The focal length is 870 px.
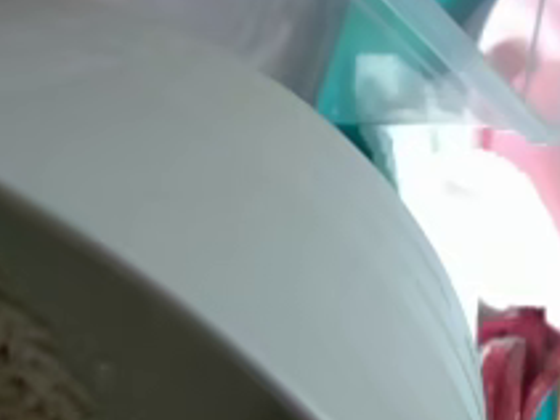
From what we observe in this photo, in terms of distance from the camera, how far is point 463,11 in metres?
0.379

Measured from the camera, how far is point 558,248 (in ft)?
1.201

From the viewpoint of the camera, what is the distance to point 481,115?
0.215m

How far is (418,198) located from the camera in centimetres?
31.6

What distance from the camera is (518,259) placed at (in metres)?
0.370

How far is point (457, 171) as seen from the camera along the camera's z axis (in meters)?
0.334

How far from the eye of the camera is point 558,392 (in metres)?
0.438
